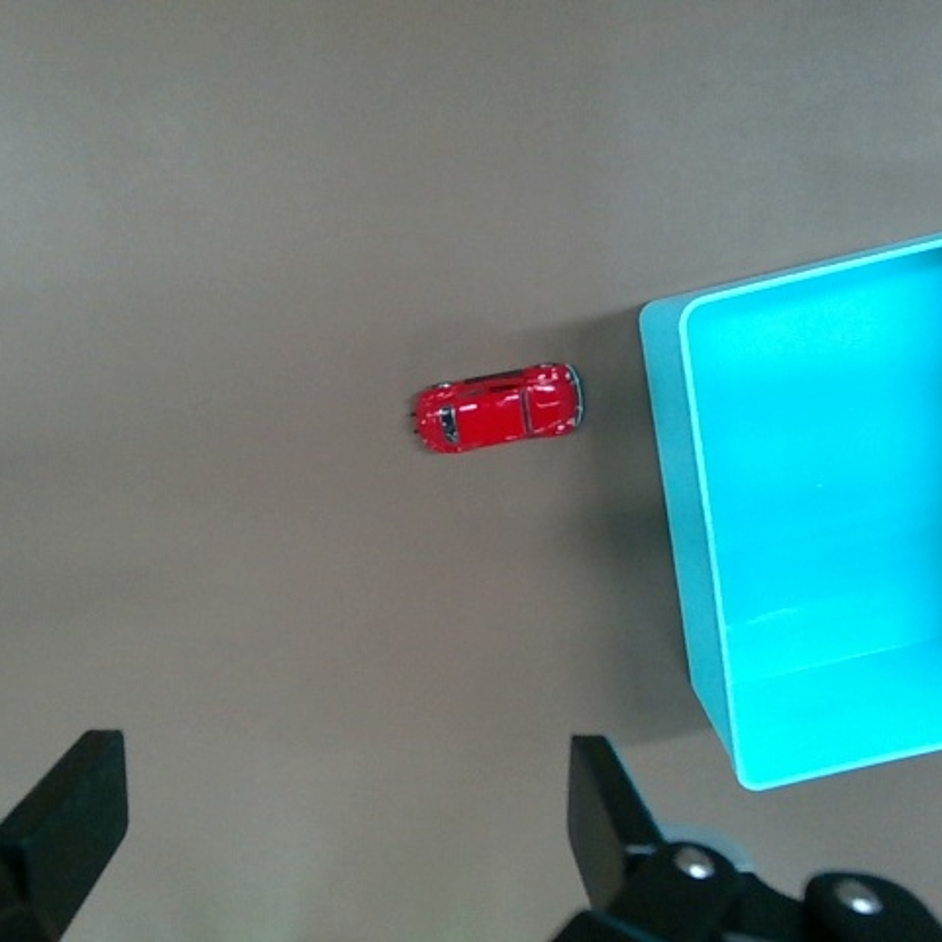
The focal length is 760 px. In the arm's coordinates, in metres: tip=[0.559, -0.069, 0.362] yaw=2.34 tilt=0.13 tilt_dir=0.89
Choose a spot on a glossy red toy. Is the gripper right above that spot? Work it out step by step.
Glossy red toy: at (538, 401)
Where the gripper would land: (374, 429)
Error right in the picture ≈ 0.107 m
Error up in the picture ≈ 0.022 m
Picture right, in the arm's axes = (cos(yaw), sin(yaw)) = (cos(2.34), sin(2.34)) = (-0.696, 0.718)
Picture up, in the arm's axes = (-sin(yaw), cos(yaw)) = (-0.718, -0.696)
Move = error right × picture right + error up × picture up = 0.107 × (-0.696, 0.718) + 0.022 × (-0.718, -0.696) = (-0.090, 0.062) m
New position = tip + move = (0.559, -0.069) + (-0.090, 0.062) = (0.469, -0.007) m
Length of the move = √((-0.090)² + 0.062²) = 0.109 m
Lined up (within 0.02 m)? 0.109 ≥ 0.02, so no
